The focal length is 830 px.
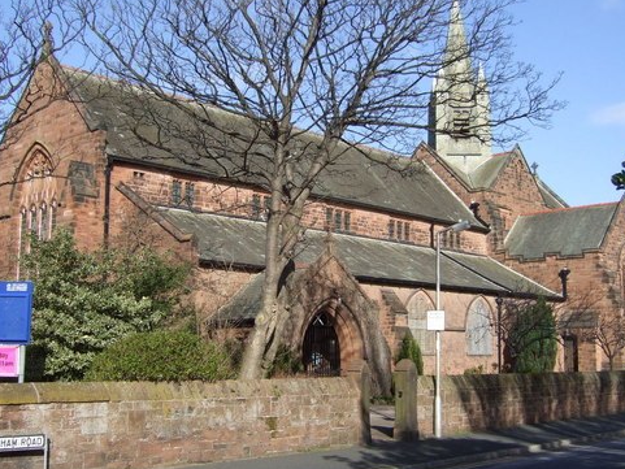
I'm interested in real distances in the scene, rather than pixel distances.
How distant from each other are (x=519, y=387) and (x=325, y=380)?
8549 mm

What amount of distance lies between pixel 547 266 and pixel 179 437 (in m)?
34.1

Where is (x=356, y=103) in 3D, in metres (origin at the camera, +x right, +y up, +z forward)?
(1.06, 3.16, 19.88)

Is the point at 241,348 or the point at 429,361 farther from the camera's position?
the point at 429,361

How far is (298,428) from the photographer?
17234mm

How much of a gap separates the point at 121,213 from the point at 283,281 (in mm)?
9395

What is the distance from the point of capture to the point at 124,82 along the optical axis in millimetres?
19598

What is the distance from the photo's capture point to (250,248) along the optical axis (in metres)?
29.5

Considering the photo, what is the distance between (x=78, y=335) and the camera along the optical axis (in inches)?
779

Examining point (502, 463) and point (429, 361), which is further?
point (429, 361)

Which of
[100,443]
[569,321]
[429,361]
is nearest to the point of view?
[100,443]

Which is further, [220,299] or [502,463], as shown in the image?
[220,299]

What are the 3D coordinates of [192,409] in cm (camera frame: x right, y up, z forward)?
(-218, -319, 1517)

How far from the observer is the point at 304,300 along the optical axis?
27.1m

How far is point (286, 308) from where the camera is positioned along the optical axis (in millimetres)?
21335

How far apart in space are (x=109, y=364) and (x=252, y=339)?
166 inches

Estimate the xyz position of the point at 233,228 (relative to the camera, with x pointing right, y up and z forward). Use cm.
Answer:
(-300, 25, 3134)

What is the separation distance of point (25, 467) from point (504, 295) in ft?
97.5

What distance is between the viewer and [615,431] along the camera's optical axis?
2400 centimetres

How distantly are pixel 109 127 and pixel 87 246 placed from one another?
16.1 feet

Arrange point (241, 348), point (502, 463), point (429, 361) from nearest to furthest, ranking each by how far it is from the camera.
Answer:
point (502, 463)
point (241, 348)
point (429, 361)

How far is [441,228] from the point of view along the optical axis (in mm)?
42188

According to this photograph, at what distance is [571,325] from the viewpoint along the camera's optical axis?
42719mm
